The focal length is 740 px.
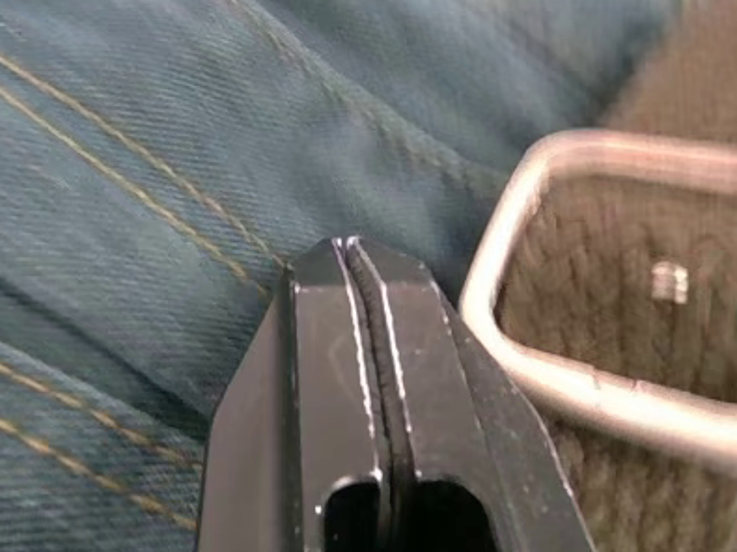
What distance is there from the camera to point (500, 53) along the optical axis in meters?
0.133

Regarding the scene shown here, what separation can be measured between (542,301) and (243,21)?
65 mm

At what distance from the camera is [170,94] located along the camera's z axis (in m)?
0.103

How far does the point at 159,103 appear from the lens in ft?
0.333

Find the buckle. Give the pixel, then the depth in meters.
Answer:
[670,297], 0.095 meters

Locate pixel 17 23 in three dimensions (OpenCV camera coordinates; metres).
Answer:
(-0.050, -0.036, 0.098)

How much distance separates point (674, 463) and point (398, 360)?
3.7 centimetres

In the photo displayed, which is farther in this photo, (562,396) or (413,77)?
(413,77)

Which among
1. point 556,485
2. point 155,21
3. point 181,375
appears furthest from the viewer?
point 155,21

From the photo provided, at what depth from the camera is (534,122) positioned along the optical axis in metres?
0.130

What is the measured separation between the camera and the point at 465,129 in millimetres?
124

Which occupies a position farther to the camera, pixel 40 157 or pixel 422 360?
pixel 40 157

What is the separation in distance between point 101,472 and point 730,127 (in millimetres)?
100

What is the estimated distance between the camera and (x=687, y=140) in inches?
4.43

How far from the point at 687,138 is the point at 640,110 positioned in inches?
0.42

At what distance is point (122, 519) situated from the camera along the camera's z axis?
3.00 inches

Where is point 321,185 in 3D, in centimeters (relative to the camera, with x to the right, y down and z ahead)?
(-0.7, -1.3, 10.8)

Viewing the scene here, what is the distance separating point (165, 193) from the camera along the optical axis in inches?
3.79
